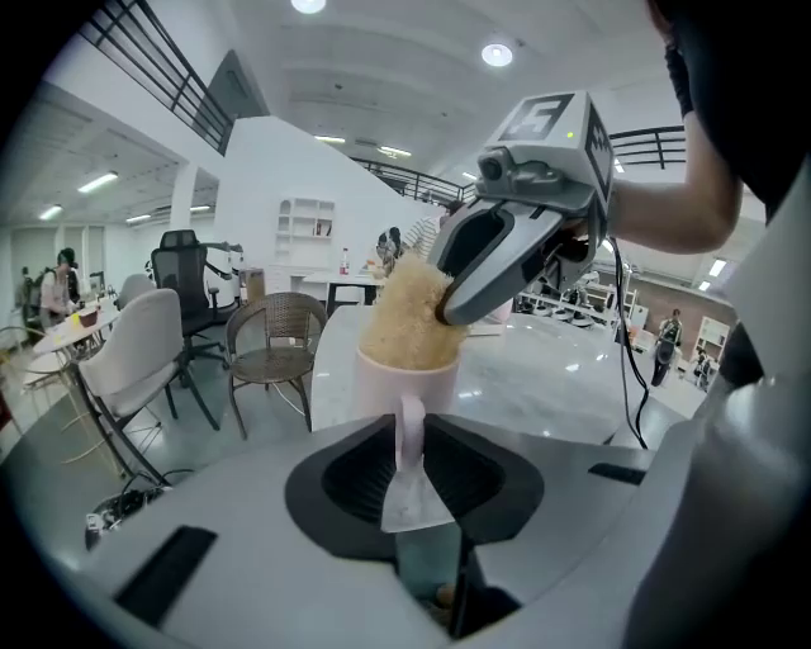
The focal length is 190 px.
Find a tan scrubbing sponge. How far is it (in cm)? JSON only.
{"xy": [403, 336], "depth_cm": 12.3}
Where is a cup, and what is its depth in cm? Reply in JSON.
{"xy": [384, 391], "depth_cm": 13.1}
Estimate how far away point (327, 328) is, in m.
0.404
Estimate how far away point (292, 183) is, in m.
2.483
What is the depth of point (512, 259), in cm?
9.8
